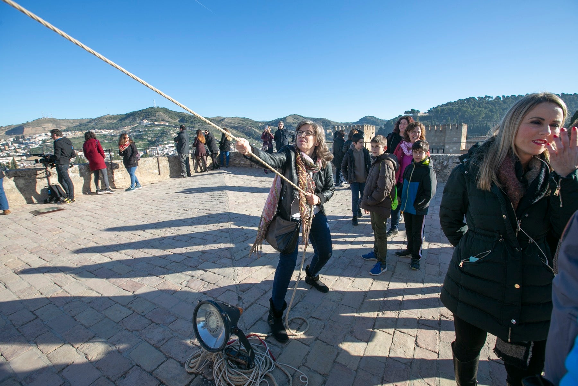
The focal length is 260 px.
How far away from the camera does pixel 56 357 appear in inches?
93.5

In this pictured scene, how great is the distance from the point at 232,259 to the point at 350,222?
291 cm

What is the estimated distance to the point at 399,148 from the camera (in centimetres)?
480

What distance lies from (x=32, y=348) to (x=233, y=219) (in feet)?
12.8

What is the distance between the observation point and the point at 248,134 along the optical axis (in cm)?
5588

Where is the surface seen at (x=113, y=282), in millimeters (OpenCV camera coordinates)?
(-2437, 1240, 3609)

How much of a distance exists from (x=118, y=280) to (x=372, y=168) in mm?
4000

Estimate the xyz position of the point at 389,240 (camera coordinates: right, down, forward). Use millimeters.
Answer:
(1869, 885, 4848)

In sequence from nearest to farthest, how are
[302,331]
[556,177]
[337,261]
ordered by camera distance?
[556,177], [302,331], [337,261]

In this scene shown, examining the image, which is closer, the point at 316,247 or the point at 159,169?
the point at 316,247

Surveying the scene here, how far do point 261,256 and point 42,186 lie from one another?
8.15m

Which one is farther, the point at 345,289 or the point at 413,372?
the point at 345,289

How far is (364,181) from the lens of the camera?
5605mm

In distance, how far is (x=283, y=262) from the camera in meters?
2.51

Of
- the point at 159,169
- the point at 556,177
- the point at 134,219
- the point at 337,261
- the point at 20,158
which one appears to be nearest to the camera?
the point at 556,177

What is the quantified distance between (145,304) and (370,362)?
8.46 feet

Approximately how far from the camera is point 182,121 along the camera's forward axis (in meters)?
44.5

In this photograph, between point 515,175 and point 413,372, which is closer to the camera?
point 515,175

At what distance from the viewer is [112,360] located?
233 centimetres

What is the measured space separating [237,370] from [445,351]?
1.86 metres

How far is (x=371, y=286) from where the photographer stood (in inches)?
133

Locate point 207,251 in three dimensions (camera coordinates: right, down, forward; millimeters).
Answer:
(-1398, 999, 4473)

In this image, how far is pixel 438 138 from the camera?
44156 mm
